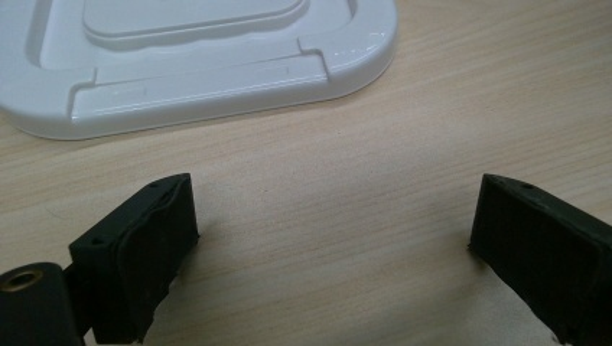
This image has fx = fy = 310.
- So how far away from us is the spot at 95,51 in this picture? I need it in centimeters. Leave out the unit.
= 13.3
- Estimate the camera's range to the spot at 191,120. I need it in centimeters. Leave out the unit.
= 12.1
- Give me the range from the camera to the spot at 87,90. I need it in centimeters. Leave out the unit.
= 11.7
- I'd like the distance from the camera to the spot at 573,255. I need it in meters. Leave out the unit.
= 0.061
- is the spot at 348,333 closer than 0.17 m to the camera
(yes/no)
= yes
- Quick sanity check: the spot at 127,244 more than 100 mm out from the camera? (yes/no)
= no
